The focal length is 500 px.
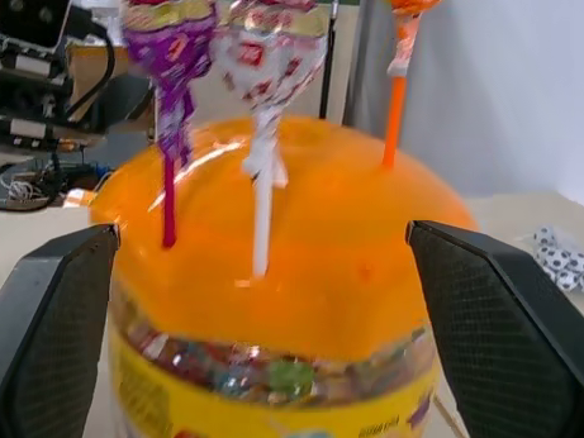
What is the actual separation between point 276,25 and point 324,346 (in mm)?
96

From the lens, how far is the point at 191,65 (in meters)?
0.13

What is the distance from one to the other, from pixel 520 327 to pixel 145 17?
0.11m

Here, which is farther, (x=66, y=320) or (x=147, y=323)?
(x=147, y=323)

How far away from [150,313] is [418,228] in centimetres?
9.5

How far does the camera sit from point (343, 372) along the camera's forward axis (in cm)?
16.3

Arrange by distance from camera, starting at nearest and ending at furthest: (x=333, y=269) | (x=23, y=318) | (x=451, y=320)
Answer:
1. (x=23, y=318)
2. (x=451, y=320)
3. (x=333, y=269)

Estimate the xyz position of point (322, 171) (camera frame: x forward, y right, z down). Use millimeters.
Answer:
(178, 10, -17)

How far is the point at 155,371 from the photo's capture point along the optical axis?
0.17 meters

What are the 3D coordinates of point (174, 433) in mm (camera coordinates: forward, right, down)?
(174, -42, 75)

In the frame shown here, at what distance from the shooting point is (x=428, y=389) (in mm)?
191

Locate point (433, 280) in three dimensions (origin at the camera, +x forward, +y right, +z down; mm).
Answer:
(99, 27, 12)

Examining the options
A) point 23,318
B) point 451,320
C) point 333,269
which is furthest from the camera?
point 333,269

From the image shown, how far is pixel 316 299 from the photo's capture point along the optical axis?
0.15 metres

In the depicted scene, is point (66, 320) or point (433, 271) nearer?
point (66, 320)

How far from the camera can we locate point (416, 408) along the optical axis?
18.9 centimetres

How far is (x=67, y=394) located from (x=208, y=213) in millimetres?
96

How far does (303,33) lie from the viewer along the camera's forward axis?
12.4 cm

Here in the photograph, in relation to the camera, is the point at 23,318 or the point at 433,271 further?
the point at 433,271

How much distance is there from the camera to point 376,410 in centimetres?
17.4

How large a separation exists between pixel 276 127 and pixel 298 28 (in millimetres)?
26

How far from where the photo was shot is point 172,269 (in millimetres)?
156

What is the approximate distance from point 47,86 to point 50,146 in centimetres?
3.6
